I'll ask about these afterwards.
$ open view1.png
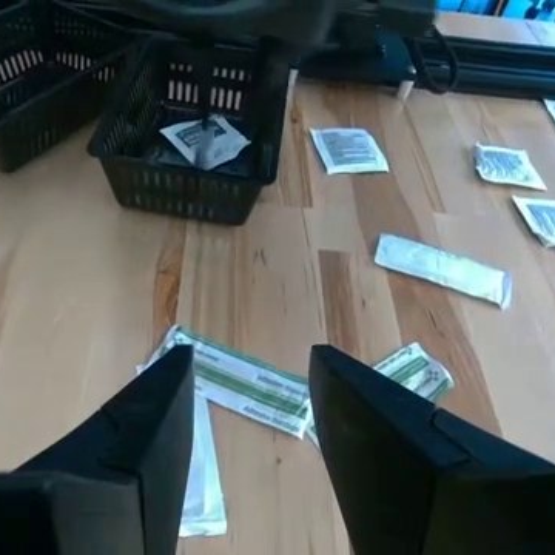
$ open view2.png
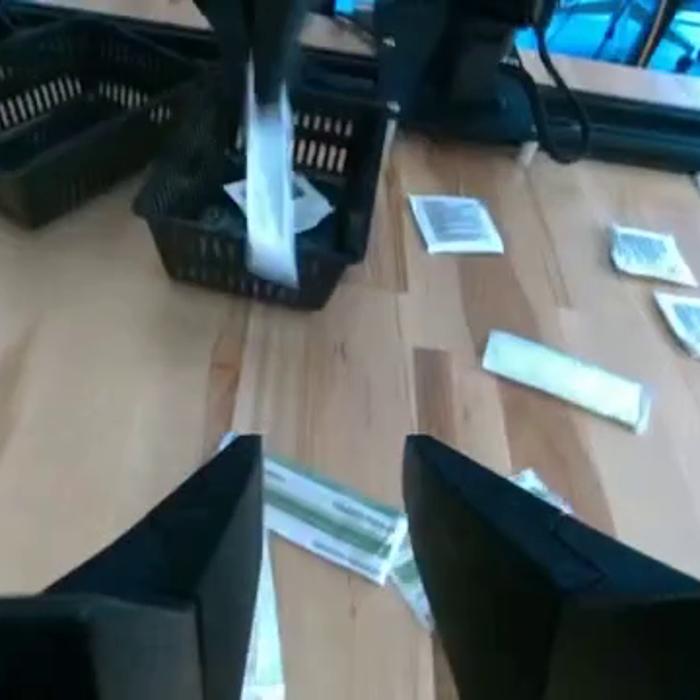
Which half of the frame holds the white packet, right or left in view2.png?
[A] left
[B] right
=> B
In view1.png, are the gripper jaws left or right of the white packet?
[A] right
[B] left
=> B
